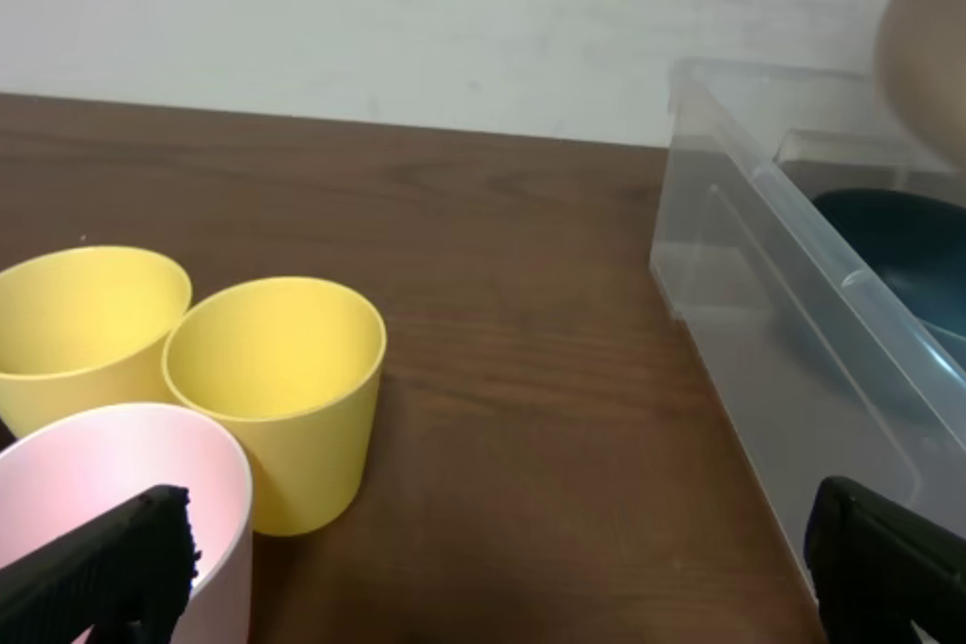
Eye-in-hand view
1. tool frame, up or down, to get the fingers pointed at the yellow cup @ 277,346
down
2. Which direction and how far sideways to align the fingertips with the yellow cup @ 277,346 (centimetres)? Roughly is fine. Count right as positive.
-9
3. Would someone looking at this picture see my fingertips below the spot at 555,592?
no
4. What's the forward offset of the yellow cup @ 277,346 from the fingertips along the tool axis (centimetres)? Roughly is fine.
16
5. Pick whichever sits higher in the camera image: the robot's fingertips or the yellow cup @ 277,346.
the yellow cup @ 277,346
